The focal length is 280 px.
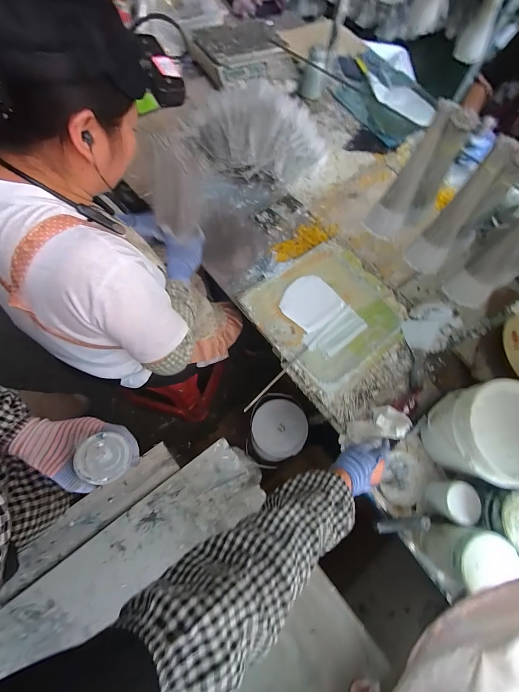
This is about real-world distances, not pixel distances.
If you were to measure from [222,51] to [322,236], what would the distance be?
27.63 inches

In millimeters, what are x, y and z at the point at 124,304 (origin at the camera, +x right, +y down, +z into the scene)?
(-208, -61, 457)

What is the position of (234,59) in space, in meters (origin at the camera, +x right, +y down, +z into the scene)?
(-0.075, -0.930, 0.993)

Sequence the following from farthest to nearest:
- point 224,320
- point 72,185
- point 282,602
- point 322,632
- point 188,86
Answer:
1. point 188,86
2. point 224,320
3. point 322,632
4. point 72,185
5. point 282,602

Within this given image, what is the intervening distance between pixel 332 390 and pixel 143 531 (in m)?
0.507

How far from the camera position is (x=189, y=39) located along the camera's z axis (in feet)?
3.569

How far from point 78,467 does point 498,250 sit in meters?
0.725

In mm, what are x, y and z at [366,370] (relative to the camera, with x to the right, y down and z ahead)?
(289, 70, 731)

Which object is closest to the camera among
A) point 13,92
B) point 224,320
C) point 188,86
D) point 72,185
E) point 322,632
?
point 13,92

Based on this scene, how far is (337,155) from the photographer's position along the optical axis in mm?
1041

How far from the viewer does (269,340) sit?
748 millimetres

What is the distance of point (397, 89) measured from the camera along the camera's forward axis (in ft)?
3.721

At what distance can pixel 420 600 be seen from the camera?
1.909 feet

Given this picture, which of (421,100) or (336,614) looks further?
(421,100)

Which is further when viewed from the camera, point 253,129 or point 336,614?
point 253,129

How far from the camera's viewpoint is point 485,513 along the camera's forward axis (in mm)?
507

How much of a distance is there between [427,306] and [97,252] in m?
0.767

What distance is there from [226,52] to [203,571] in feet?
4.568

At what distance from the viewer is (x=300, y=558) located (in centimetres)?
32.1

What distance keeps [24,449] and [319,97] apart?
54.58 inches

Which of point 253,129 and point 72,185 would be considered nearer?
point 72,185

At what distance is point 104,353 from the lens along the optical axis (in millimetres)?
593

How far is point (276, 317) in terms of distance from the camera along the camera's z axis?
763 millimetres
